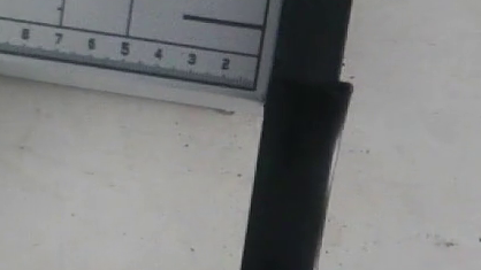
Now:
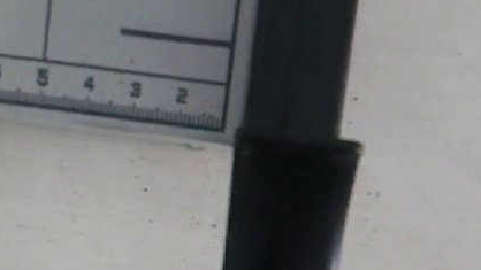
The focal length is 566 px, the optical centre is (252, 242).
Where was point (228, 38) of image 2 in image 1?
[261, 22]
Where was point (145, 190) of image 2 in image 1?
[186, 145]
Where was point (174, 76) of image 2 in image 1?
[220, 50]
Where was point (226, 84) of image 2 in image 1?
[258, 56]
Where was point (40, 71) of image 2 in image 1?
[124, 44]
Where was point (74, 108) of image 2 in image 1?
[146, 71]
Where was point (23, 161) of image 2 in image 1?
[92, 121]
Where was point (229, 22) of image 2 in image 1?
[262, 10]
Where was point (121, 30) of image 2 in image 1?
[183, 16]
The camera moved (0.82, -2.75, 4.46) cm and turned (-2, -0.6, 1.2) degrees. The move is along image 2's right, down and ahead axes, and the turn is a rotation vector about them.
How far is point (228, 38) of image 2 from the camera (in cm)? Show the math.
Match in image 1: (261, 22)
Lens distortion: small
Without the rotation = (261, 22) rotated by (2, 0.6, -1.2) degrees = (262, -1)
Disparity in y = -1 − 38 = -39 px
Pixels from centre = -1 − 242 = -243 px
Depth = (focal length × move down − pixels from centre × move ahead) ÷ disparity = (566 × (-2.75) − (-243) × 4.46) ÷ (-39) = (-1556.5 − (-1083.78)) ÷ (-39) = -472.72 ÷ (-39) = 12.1 cm
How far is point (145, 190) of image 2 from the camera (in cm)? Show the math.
Match in image 1: (186, 145)
Lens distortion: small
Without the rotation = (186, 145) rotated by (2, 0.6, -1.2) degrees = (189, 126)
Disparity in y = 126 − 190 = -64 px
Pixels from centre = 126 − 242 = -116 px
Depth = (focal length × move down − pixels from centre × move ahead) ÷ disparity = (566 × (-2.75) − (-116) × 4.46) ÷ (-64) = (-1556.5 − (-517.36)) ÷ (-64) = -1039.14 ÷ (-64) = 16.2 cm
